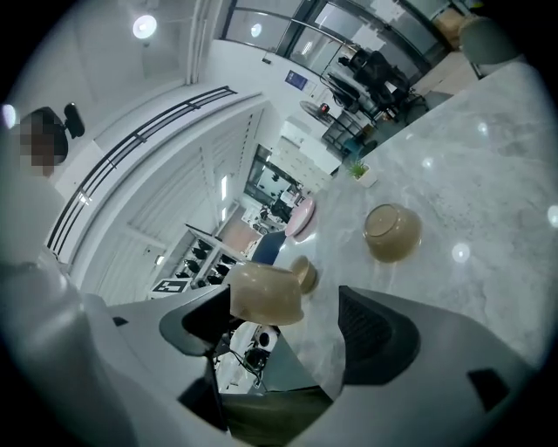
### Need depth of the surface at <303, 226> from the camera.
62.5 cm, roughly.

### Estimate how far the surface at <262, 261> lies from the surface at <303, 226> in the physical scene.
Best guess: 50.9 cm.

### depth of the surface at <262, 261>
I'd say 97.6 cm.

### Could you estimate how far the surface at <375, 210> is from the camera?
22.1 cm.

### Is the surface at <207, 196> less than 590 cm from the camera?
Yes

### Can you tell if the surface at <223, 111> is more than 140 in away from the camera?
No

